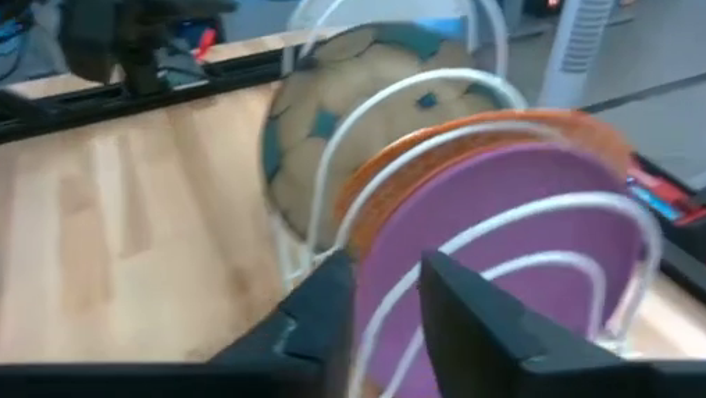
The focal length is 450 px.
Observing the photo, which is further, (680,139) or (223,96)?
(680,139)

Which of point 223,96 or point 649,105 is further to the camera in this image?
point 649,105

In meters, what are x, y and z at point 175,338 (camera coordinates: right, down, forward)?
(-0.143, 0.112, 0.368)

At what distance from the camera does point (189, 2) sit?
0.310 metres

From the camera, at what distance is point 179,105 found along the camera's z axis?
0.660m

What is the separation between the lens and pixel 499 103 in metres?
0.332

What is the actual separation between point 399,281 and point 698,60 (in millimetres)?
3333

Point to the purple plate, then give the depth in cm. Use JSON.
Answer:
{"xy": [513, 245], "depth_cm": 25.7}

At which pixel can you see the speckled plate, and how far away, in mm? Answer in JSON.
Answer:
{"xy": [318, 125], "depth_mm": 360}

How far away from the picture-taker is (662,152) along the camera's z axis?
6.488 feet

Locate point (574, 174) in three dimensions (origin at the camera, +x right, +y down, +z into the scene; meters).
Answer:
(0.122, -0.014, 0.247)

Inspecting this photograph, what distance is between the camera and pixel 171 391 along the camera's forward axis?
34 mm

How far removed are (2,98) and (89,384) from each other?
0.706 meters

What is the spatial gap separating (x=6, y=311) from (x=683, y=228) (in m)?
1.292

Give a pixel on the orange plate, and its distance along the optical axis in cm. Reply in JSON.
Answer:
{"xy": [580, 131], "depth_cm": 26.0}

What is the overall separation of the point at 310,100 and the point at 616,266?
0.243 metres

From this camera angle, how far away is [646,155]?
1.962 metres

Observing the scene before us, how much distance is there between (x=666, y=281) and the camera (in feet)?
1.321

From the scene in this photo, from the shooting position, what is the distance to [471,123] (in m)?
0.254

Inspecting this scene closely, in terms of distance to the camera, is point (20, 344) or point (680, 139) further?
point (680, 139)
